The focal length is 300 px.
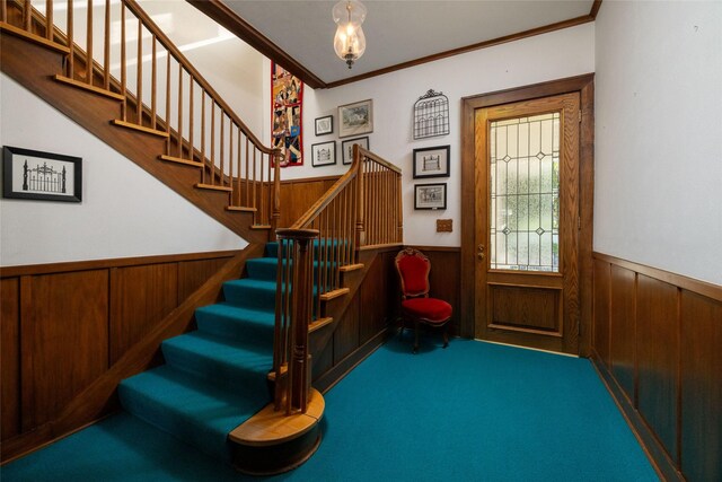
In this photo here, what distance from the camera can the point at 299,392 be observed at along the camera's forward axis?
5.76 ft

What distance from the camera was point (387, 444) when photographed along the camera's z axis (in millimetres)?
1701

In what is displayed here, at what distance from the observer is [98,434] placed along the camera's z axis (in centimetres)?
179

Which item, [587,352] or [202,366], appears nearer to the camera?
[202,366]

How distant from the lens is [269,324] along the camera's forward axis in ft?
6.98

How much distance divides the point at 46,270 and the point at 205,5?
8.23 feet

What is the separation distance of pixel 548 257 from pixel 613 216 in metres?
0.83

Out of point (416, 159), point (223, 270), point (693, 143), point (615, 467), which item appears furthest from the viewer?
point (416, 159)

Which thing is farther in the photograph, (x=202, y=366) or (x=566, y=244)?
(x=566, y=244)

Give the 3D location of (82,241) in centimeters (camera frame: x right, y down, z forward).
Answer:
(-171, 0, 184)

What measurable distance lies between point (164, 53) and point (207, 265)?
8.79ft

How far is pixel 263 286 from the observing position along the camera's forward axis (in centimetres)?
258

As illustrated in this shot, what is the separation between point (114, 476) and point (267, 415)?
28.9 inches

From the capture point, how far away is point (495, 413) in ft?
6.51

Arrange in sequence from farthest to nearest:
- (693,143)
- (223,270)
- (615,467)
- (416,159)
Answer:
(416,159) → (223,270) → (615,467) → (693,143)

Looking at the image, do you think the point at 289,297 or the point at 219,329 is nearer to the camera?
the point at 289,297

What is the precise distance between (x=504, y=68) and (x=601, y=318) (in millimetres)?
2618

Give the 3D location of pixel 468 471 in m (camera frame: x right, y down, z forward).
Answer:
(0.54, 1.15, 1.50)

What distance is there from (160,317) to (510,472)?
8.06 feet

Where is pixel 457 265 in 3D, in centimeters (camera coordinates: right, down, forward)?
(109, 28, 340)

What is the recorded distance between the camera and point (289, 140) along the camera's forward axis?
4.50 m

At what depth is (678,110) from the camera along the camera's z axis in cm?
138

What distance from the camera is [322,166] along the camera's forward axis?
4.25 meters
